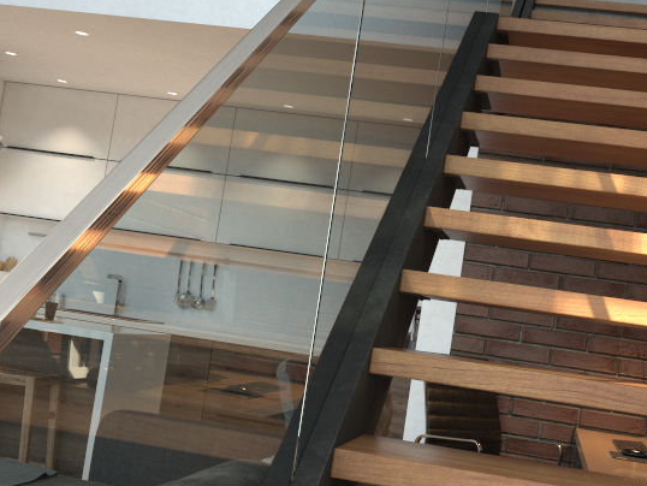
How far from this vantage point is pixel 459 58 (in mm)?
3270

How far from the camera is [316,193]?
166cm

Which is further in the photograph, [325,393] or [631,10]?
[631,10]

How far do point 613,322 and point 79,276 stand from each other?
1.72 m

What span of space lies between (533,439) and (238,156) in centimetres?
377

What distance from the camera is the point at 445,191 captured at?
2975 mm

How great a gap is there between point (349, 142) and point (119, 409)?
0.93 metres

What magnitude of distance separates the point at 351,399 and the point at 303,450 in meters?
0.17

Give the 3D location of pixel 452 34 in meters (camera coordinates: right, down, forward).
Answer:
(0.37, -0.59, 3.03)

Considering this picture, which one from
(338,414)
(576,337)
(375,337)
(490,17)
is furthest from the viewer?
(576,337)

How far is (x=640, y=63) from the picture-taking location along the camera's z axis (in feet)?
11.6

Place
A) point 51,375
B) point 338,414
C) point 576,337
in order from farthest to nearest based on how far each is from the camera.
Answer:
1. point 576,337
2. point 338,414
3. point 51,375

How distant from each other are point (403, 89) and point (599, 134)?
95 centimetres

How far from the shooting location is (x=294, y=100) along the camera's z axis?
1.46 meters

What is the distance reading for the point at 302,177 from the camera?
5.12 ft

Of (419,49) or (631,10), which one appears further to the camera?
(631,10)

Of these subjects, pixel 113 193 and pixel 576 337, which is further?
pixel 576 337

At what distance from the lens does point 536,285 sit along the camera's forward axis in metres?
4.80

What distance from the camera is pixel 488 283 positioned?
2.31 meters

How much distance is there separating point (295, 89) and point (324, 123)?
19 cm

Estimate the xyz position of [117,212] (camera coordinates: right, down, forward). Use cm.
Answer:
(-18, -3, 92)

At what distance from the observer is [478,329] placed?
4831mm

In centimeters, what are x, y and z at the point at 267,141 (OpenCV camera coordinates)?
(-7, -13, 136)
